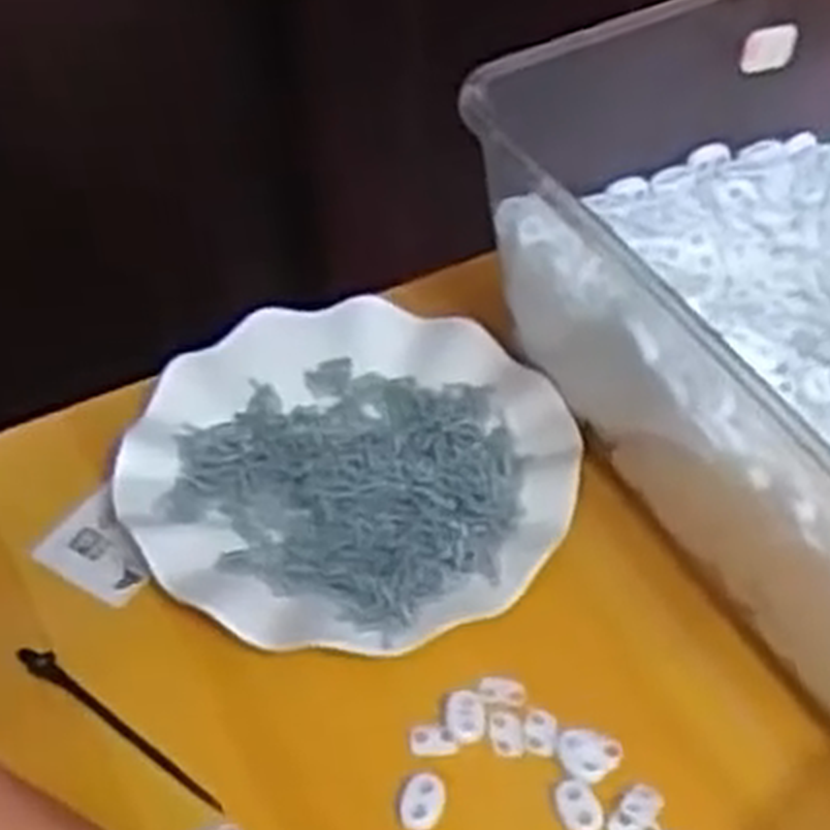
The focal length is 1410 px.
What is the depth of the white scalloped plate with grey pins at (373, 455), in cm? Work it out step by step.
Edge pixels: (106, 480), (579, 480)
True size: about 20.1 cm
Apparent size = 579 - 106 = 473 px
Distance = focal length * true size / apparent size = 1410 * 20.1 / 473 = 59.9 cm
